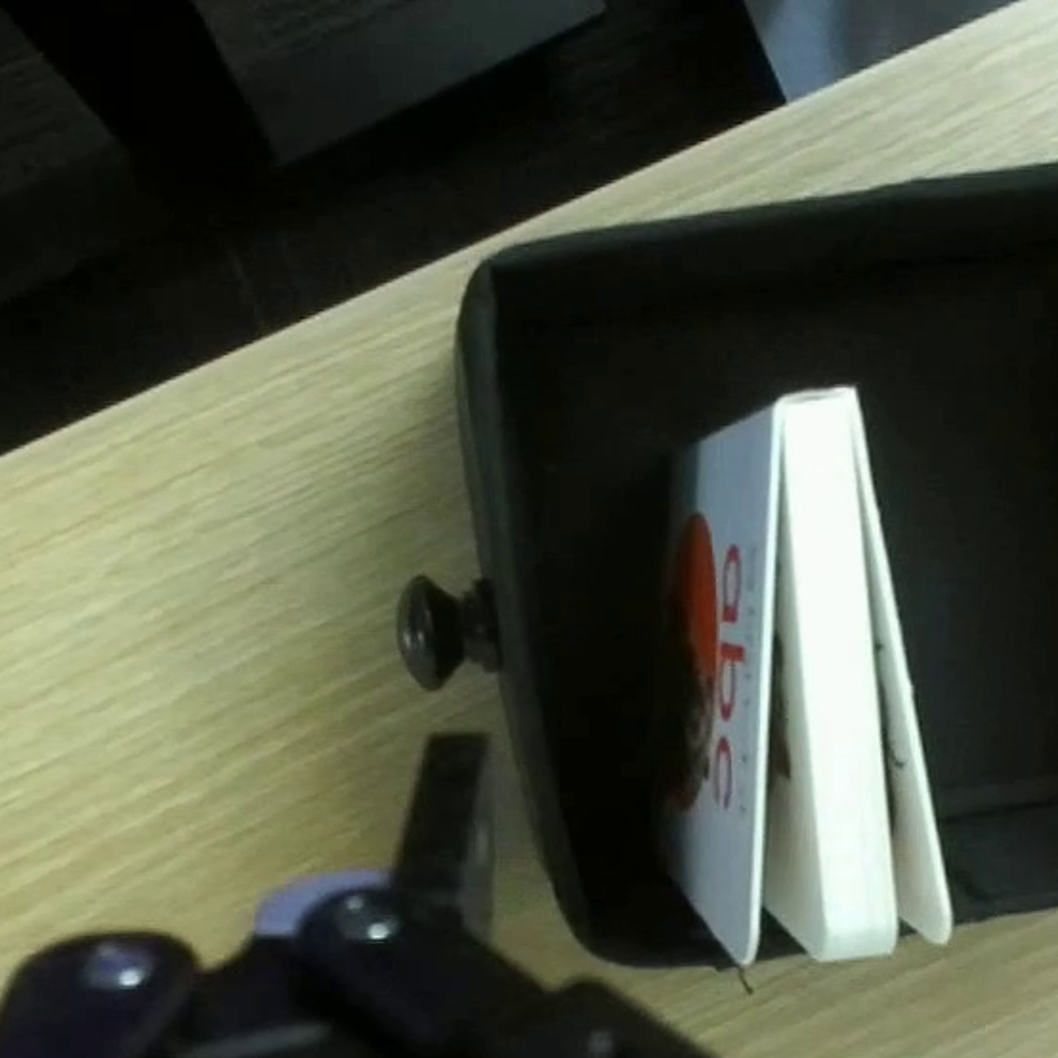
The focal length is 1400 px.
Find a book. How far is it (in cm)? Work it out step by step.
Position in the image: (803, 841)
Opposite edges: (727, 428), (823, 959)
Apparent span = √((823 - 727)² + (959 - 428)²) = 540 px
Physical span ≈ 9.2 cm
Distance from the camera = focal length · physical span / apparent span = 1400 · 9.2 / 540 = 23.9 cm
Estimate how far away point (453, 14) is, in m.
1.06
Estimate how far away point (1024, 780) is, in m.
0.33
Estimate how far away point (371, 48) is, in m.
1.06
